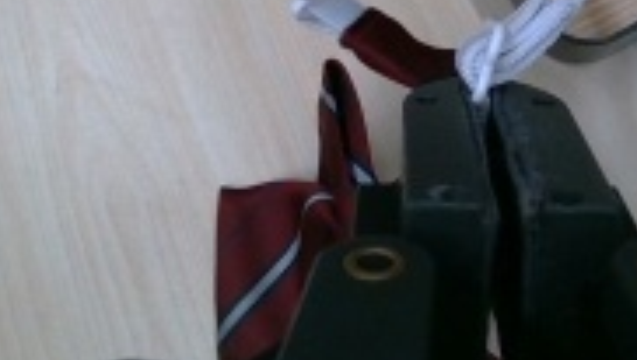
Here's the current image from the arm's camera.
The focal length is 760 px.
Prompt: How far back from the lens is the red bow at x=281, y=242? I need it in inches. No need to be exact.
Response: 10 in.

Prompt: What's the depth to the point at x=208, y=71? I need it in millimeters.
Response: 282 mm.

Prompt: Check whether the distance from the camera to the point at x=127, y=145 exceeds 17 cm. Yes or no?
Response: Yes.

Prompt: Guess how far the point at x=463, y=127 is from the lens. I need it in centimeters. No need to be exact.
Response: 9 cm.

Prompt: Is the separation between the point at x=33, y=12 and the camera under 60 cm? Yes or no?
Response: Yes.

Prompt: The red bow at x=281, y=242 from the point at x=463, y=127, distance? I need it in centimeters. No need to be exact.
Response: 18 cm.

